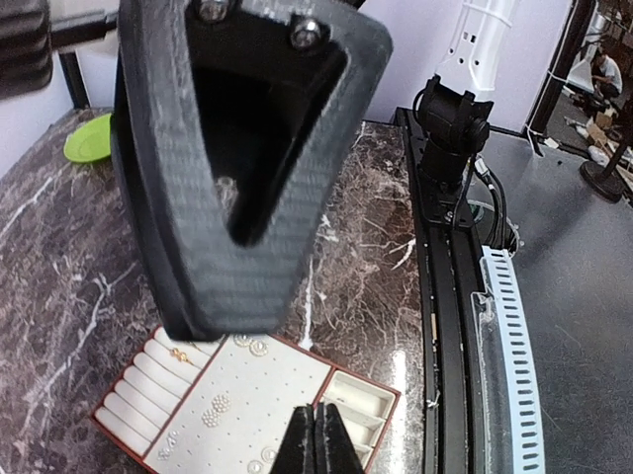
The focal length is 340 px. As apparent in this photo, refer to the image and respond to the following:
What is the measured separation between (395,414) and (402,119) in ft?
1.630

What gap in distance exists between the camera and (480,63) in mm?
298

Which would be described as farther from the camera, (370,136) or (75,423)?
(370,136)

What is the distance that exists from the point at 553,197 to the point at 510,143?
0.152 metres

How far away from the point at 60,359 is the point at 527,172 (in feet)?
2.345

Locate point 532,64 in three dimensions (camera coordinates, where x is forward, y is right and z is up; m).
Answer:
(0.484, 0.423, 0.327)

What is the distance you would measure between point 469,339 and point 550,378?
0.347 feet

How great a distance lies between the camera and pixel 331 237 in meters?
0.384

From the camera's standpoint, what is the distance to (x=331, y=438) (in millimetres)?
70

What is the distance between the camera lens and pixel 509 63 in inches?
19.51

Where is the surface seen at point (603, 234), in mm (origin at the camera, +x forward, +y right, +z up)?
(414, 490, 6)

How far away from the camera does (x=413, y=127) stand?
0.558 meters

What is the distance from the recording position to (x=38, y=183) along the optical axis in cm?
42.9

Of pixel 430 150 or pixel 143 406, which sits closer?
pixel 143 406

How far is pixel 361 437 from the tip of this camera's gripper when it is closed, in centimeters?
18.7

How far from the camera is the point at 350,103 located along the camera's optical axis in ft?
0.223

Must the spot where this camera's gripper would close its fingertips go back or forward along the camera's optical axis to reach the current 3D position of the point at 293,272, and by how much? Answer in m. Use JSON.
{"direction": "back", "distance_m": 0.033}

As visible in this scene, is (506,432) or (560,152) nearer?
(506,432)

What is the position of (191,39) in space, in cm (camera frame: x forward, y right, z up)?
(6.0, -2.5, 4.2)

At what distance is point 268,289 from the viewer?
5.7 centimetres

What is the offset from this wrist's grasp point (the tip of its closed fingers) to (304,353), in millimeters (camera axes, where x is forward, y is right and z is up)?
(177, -6, -41)

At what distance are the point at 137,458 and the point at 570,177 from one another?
758mm

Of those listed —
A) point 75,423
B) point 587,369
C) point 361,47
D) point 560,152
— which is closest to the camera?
point 361,47

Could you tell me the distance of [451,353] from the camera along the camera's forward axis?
0.965 ft

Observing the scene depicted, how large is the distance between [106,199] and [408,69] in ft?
1.800

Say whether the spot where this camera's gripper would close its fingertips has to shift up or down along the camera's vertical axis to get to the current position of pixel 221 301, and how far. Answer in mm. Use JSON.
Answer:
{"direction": "up", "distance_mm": 44}

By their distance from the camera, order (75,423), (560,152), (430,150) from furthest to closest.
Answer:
(560,152) > (430,150) > (75,423)
